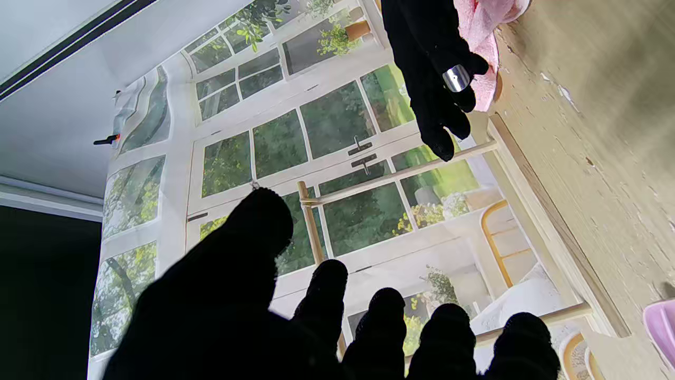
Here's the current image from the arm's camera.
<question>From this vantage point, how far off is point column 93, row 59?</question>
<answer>About 106.6 cm from the camera.</answer>
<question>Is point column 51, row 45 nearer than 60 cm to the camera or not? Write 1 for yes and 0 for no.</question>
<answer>0</answer>
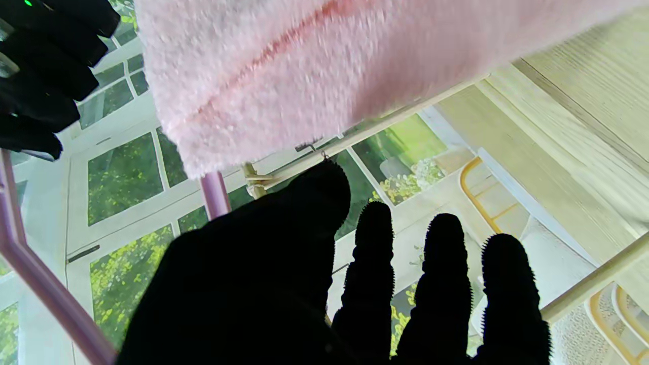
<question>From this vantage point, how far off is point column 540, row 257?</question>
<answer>About 49.3 cm from the camera.</answer>
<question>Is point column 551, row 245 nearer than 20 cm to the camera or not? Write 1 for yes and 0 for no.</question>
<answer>0</answer>
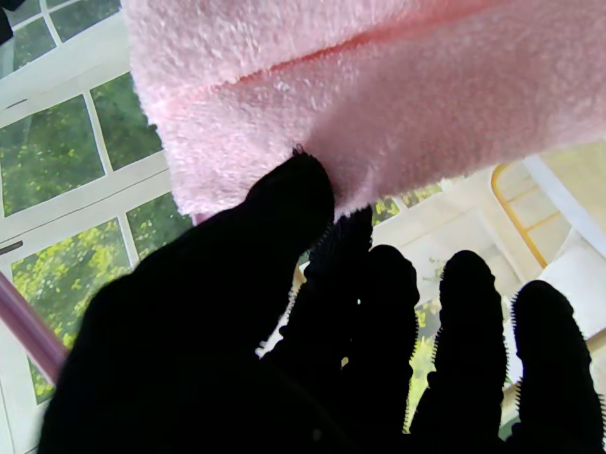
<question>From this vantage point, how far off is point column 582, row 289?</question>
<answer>About 47.9 cm from the camera.</answer>
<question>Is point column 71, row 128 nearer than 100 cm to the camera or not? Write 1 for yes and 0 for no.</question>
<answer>1</answer>
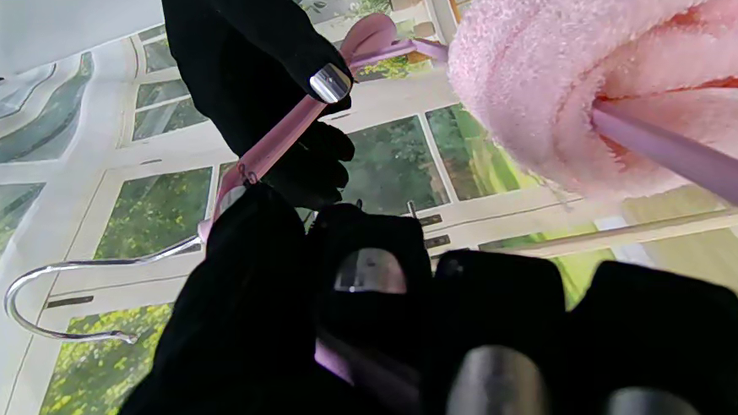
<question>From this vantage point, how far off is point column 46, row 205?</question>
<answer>About 77.5 cm from the camera.</answer>
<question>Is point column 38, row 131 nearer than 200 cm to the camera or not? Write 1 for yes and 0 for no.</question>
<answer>1</answer>
